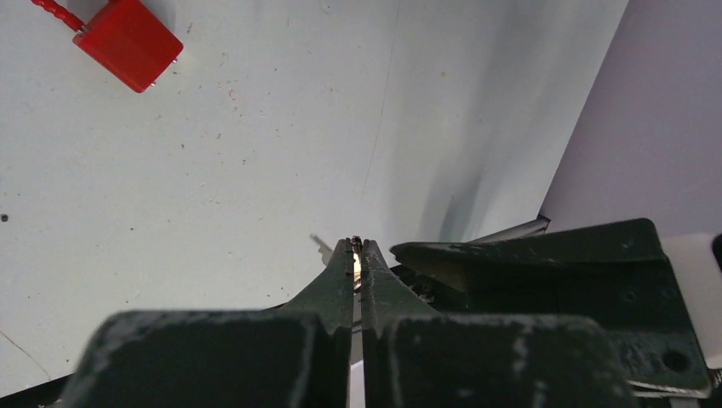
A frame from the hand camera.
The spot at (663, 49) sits 53 cm from the camera.
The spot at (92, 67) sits 18 cm from the camera.
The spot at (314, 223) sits 32 cm from the camera.
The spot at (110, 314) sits 24 cm from the camera.
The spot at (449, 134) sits 38 cm from the camera.
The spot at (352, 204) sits 33 cm from the camera.
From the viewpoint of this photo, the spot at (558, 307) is 18 cm away.
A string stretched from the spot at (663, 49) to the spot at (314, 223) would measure 58 cm.
